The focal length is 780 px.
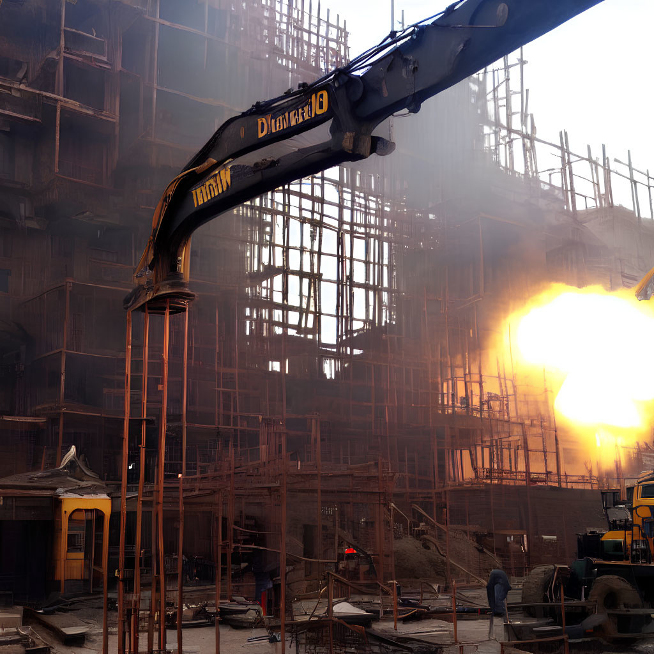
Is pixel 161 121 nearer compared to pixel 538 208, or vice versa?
pixel 161 121

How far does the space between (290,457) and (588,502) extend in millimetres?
14005

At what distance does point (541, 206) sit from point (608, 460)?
65.1ft

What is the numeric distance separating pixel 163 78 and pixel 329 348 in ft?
56.5

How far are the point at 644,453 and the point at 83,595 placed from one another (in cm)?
3909

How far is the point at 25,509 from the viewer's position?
22078mm

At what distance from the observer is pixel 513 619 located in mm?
16703

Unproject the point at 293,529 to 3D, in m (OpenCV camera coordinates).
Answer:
(-1.16, 7.00, 27.06)

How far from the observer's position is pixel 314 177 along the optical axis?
1722 inches

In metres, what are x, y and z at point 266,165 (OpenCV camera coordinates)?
(-0.79, -2.12, 10.31)

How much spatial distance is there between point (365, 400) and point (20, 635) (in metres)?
31.5

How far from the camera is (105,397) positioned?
34.7m

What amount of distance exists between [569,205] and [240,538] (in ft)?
148

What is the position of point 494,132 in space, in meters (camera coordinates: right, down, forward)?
(11.72, -13.64, 54.97)

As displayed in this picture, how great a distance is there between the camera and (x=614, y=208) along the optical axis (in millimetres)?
67688

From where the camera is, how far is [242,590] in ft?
75.3

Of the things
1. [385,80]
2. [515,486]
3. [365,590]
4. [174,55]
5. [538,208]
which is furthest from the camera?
[538,208]

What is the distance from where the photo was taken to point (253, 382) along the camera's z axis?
3966 centimetres

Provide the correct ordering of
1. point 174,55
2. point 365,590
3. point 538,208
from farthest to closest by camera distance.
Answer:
point 538,208 > point 174,55 > point 365,590

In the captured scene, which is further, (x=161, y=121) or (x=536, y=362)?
(x=536, y=362)

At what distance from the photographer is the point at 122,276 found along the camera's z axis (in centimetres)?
3734

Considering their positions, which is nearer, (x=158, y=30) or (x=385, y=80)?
(x=385, y=80)

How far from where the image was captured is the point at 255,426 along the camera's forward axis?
38531mm
